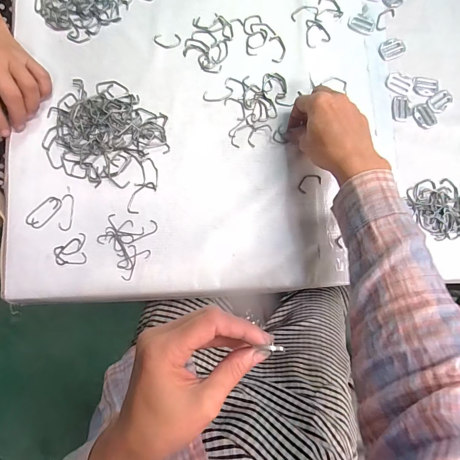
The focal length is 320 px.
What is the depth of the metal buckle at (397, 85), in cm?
40.8
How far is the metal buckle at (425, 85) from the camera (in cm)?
40.9
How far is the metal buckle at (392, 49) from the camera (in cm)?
41.4
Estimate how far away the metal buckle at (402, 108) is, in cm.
40.7
